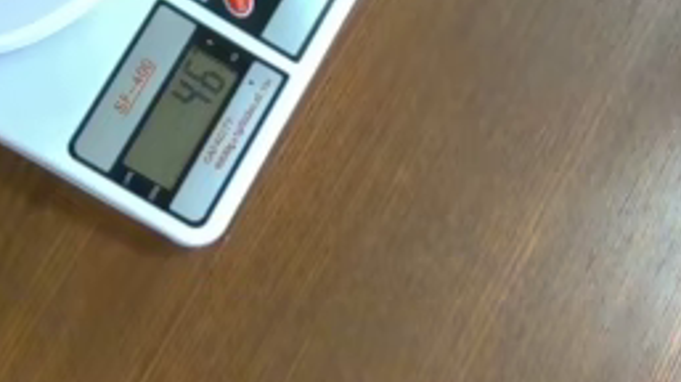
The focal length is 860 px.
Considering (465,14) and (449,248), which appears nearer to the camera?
(449,248)

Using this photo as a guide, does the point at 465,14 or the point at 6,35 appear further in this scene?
the point at 465,14

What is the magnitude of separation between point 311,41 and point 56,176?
0.355ft

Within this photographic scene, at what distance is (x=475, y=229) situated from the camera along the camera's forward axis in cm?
33.7

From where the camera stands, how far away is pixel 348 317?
0.320m

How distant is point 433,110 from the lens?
0.347 metres

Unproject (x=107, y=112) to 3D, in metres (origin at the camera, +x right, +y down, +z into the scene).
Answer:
(-0.084, -0.028, 0.304)

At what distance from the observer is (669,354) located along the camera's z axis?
336mm

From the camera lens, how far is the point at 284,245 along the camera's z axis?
0.324 m

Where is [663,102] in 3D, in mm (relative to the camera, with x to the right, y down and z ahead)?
(128, -34, 364)

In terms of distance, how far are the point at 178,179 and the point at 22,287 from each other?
70 millimetres

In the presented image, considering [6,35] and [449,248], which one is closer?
[6,35]

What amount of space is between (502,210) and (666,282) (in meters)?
0.069

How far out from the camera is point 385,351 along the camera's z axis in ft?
1.046

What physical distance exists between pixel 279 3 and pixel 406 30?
55mm

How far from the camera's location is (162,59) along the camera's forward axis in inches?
12.33

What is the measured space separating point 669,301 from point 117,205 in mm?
212

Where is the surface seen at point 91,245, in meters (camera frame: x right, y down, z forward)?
(-0.093, 0.020, 0.312)

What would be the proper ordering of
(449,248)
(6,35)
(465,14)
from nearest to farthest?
(6,35) → (449,248) → (465,14)

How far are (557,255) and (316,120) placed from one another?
0.106 meters

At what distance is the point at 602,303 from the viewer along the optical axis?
1.107ft

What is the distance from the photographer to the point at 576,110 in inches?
14.06

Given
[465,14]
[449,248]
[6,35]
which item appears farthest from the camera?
[465,14]
